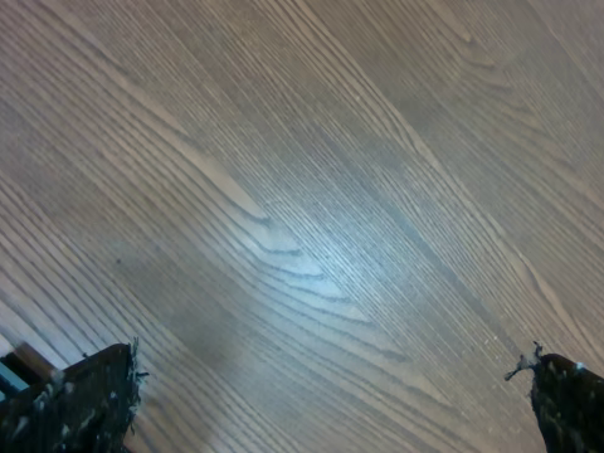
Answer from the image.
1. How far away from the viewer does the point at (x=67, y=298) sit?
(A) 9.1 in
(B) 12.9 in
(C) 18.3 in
B
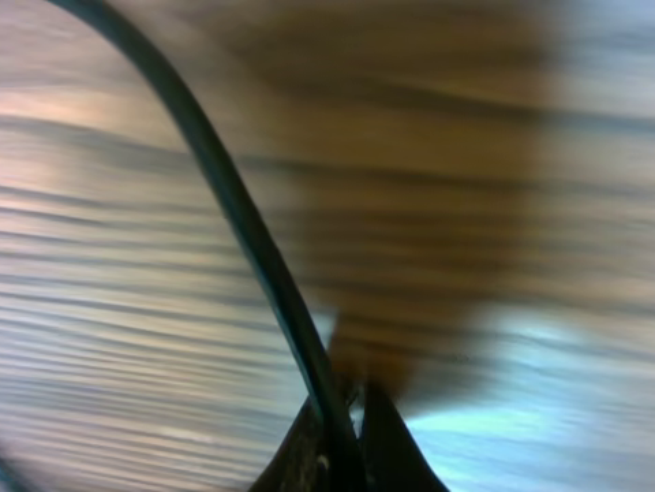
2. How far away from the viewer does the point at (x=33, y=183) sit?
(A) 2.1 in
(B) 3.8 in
B
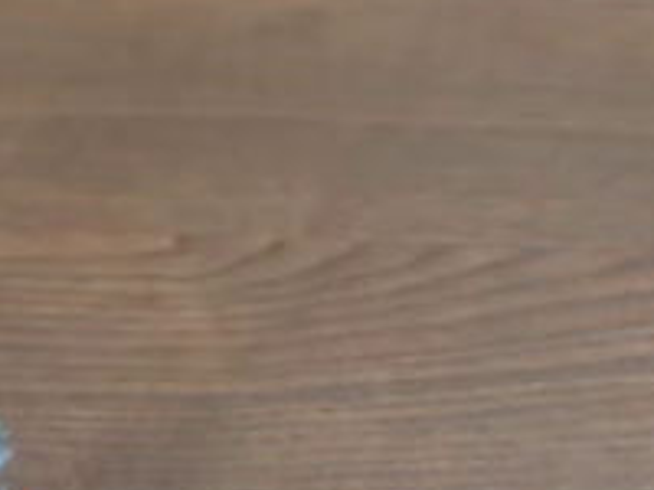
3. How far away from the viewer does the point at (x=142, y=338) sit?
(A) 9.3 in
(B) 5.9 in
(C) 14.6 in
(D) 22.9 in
C
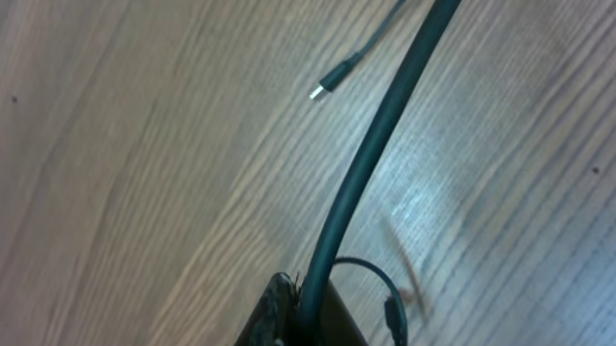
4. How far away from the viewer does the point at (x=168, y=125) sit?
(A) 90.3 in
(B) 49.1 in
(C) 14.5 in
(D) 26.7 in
C
